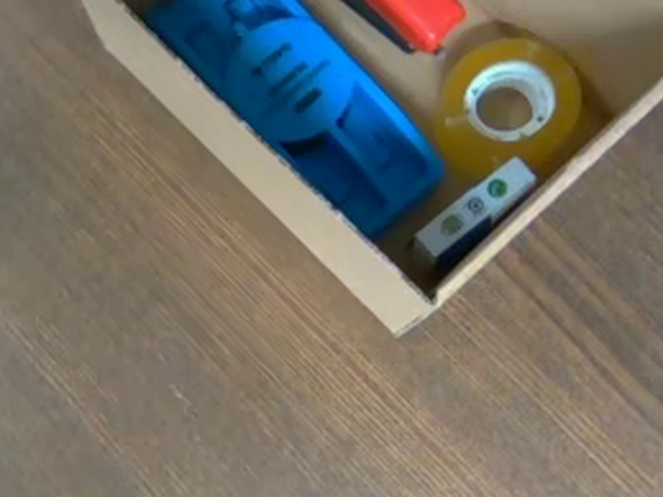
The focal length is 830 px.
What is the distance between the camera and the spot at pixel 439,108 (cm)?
38.0 centimetres
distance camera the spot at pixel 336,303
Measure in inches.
14.8 inches
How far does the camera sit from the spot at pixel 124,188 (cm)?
38.2 centimetres
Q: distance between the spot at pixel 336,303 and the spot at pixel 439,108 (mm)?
93 millimetres
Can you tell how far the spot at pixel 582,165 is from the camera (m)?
0.288 metres
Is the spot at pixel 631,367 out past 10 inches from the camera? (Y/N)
Y
